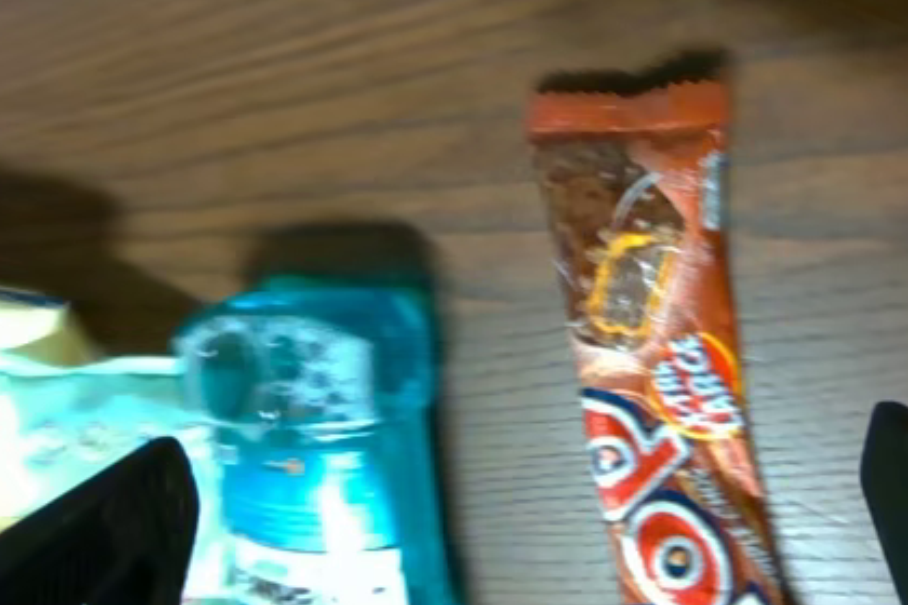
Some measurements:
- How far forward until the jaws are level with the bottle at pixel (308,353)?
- Moving straight along its axis, the tool tip reaches the level of the bottle at pixel (308,353) after 8.6 centimeters.
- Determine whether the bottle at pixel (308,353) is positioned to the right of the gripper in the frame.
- nope
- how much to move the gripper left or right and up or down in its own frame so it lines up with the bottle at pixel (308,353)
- The alignment correction needed for the bottle at pixel (308,353) in the tool frame is 5.4 centimeters to the left and 3.8 centimeters down.
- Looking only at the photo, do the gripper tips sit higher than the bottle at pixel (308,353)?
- Nope.
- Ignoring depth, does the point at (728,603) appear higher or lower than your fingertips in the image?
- The point at (728,603) is lower in the image.
